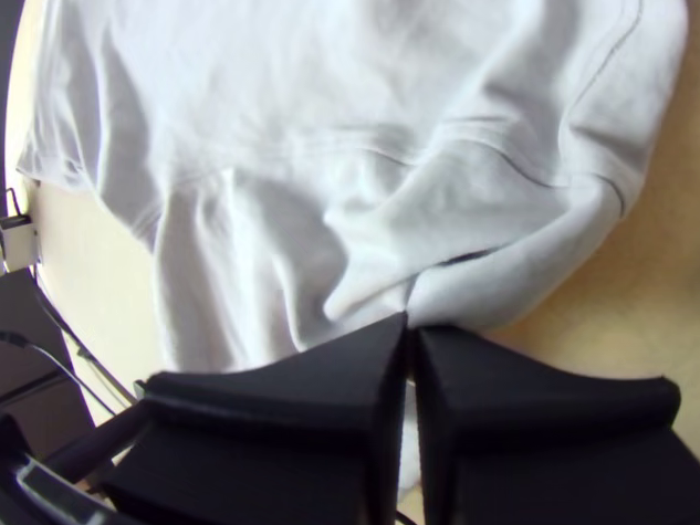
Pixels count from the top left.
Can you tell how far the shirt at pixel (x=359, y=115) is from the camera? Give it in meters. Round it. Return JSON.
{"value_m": 0.12}
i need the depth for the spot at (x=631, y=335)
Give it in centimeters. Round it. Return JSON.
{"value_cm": 10}
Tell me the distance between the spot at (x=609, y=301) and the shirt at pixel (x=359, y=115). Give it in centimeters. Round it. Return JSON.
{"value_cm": 11}
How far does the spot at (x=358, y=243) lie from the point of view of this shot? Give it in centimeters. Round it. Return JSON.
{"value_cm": 13}
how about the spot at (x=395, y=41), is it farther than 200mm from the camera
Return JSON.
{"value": false}
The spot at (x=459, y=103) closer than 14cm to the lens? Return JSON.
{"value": true}
